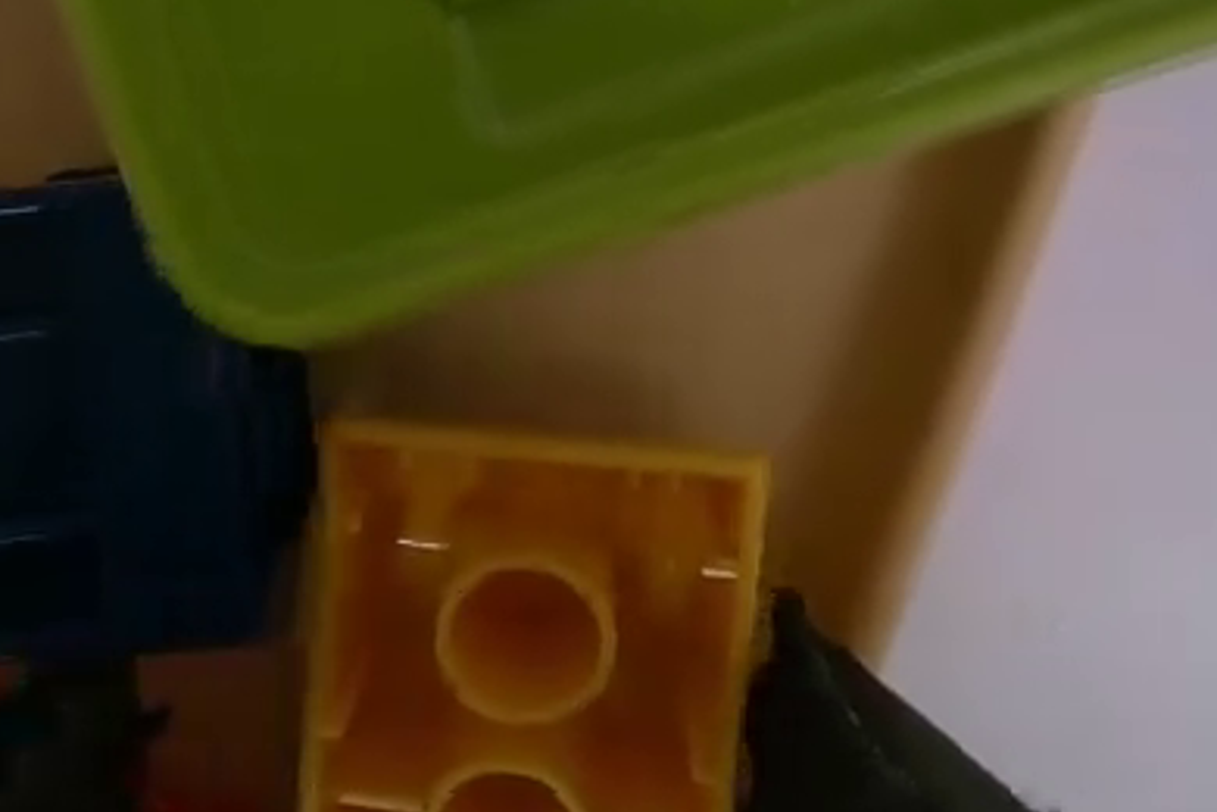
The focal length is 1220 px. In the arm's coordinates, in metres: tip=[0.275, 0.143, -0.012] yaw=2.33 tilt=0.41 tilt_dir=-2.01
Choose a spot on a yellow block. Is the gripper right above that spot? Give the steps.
Yellow block: pixel (519, 738)
Where the gripper would land: (444, 697)
Error right in the picture ≈ 0.007 m
Error up in the picture ≈ 0.000 m
Picture right, in the arm's axes = (cos(yaw), sin(yaw)) = (cos(2.33), sin(2.33)) = (-0.688, 0.725)
Picture up, in the arm's axes = (-sin(yaw), cos(yaw)) = (-0.725, -0.688)
Move = error right × picture right + error up × picture up = 0.007 × (-0.688, 0.725) + 0.000 × (-0.725, -0.688) = (-0.005, 0.005) m
Goal = tip + move = (0.275, 0.143) + (-0.005, 0.005) = (0.270, 0.148) m
Distance to move = √((-0.005)² + 0.005²) = 0.007 m
Lined up (within 0.02 m)? 0.007 < 0.02, so yes
